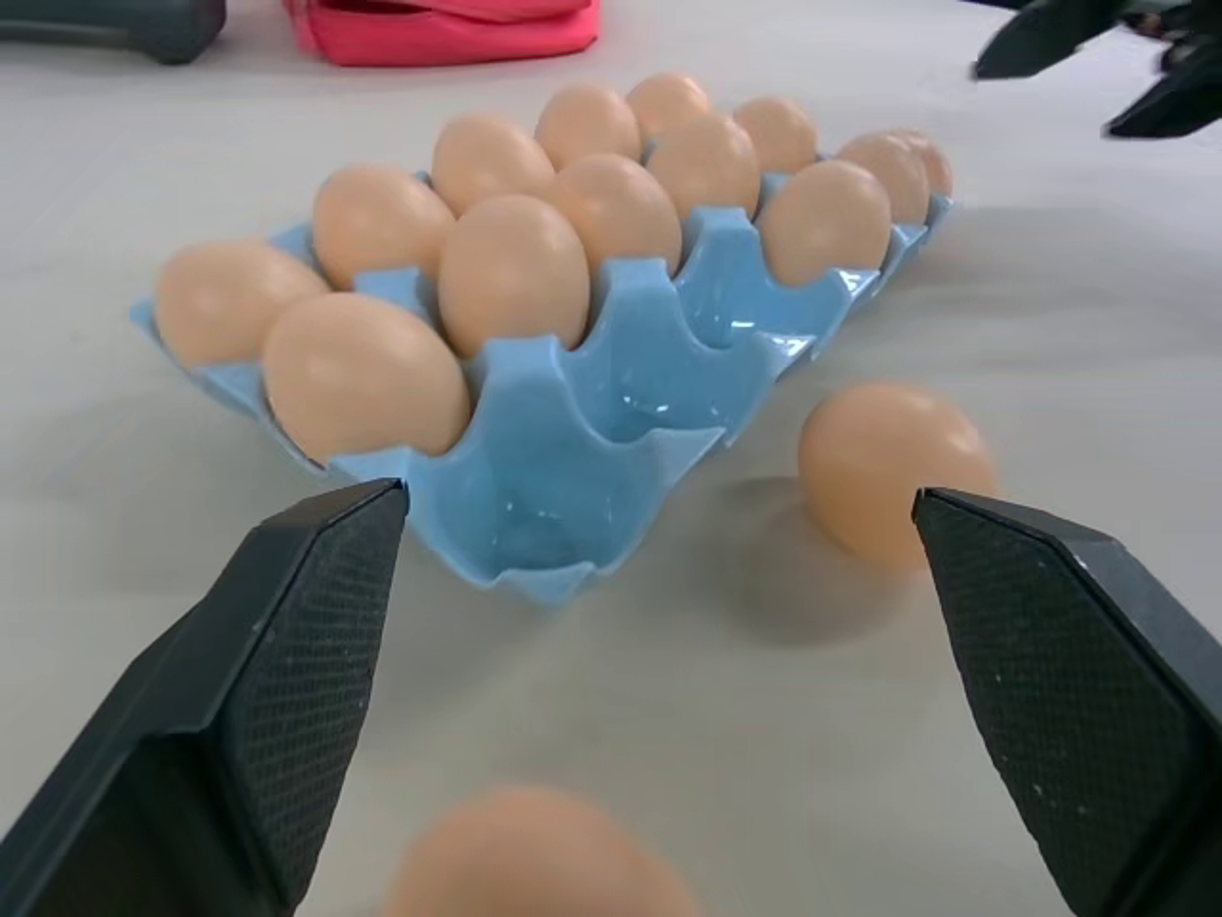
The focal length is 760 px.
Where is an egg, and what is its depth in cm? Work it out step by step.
Pixel: (358, 377)
Endpoints: (266, 385), (458, 366)
Size in pixels = √((458 − 266)² + (385 − 366)²) = 193 px
Actual size ≈ 3.8 cm
Depth = focal length × actual size ÷ size in pixels = 760 × 3.8 ÷ 193 = 15.0 cm
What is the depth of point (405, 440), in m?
0.151
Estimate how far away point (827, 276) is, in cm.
20.5
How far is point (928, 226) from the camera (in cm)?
25.0
